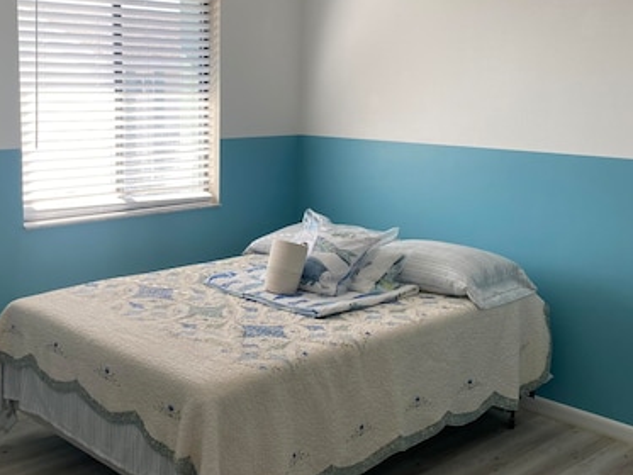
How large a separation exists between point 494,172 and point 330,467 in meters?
1.84

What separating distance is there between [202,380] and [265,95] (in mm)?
2498

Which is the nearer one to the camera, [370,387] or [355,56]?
[370,387]

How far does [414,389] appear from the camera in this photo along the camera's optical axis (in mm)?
3153

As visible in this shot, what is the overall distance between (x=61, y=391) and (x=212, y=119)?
197 cm

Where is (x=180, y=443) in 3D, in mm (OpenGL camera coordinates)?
(-416, -628, -2439)

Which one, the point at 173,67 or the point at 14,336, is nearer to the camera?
the point at 14,336

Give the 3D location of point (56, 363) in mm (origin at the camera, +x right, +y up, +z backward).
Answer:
(-987, -482, -2978)

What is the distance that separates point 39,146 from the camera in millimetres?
3665

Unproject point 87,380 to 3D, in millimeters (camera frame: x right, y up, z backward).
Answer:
(-829, -520, -2848)

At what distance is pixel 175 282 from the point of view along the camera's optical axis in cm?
353

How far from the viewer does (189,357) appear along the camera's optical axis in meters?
2.67

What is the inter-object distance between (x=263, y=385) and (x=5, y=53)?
1.98 meters

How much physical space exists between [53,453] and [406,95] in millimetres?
2517

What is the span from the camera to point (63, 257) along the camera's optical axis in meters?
3.80

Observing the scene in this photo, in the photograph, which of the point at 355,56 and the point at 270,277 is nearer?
the point at 270,277

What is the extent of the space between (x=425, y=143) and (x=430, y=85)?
0.30 metres

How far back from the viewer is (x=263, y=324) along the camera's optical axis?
3.04m

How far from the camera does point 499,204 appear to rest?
4019 millimetres

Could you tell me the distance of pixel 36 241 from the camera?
3.68 metres

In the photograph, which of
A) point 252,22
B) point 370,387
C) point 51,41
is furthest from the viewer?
point 252,22

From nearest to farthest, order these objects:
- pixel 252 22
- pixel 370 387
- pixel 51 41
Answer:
pixel 370 387, pixel 51 41, pixel 252 22

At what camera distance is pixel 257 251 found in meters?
4.08
